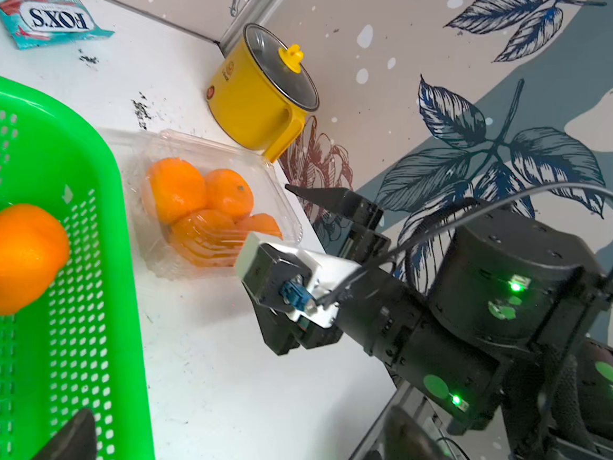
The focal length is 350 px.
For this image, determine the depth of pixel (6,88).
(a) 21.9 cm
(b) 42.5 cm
(a) 21.9 cm

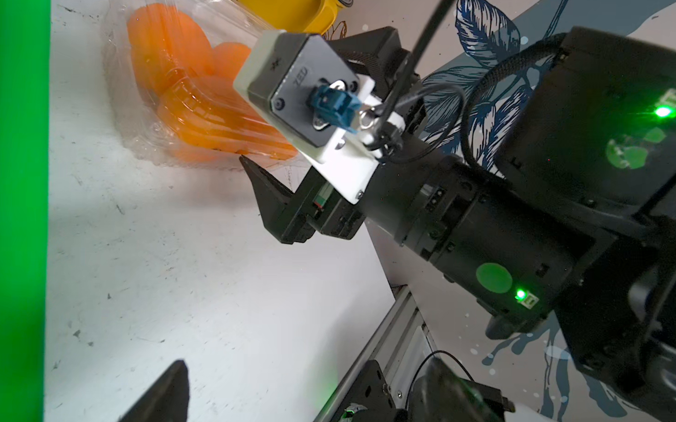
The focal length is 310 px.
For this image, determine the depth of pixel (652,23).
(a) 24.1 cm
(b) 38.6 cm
(b) 38.6 cm

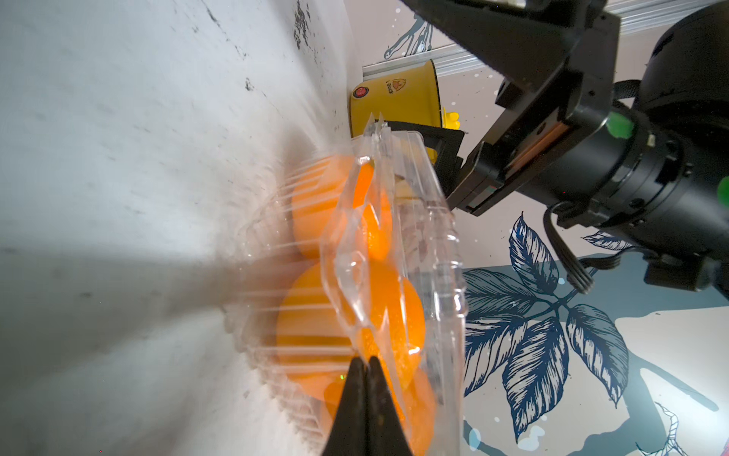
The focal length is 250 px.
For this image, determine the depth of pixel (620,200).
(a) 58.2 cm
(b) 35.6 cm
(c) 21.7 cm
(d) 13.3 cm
(d) 13.3 cm

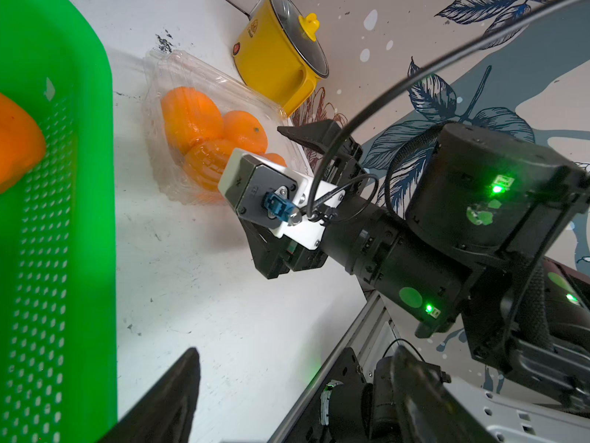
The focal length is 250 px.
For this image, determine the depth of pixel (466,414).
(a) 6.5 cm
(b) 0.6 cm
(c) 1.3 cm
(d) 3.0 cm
(a) 6.5 cm

